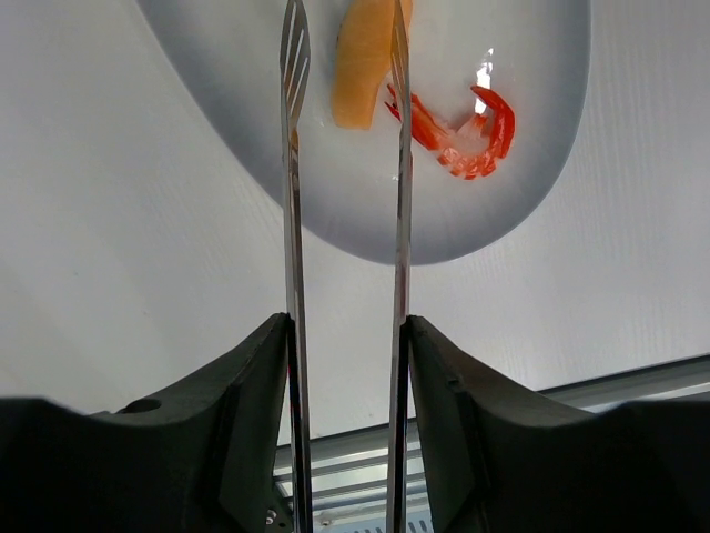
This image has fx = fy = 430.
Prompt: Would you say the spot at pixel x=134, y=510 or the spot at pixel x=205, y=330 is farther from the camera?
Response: The spot at pixel x=205, y=330.

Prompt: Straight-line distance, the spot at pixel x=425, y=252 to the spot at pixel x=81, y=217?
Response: 0.227 m.

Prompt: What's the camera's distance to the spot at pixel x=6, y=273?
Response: 0.307 m.

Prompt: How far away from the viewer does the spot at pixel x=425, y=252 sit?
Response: 0.254 m.

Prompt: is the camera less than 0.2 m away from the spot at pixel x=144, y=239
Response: No.

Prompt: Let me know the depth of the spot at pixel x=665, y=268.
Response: 0.286 m.

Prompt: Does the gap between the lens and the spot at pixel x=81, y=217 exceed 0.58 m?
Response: No.

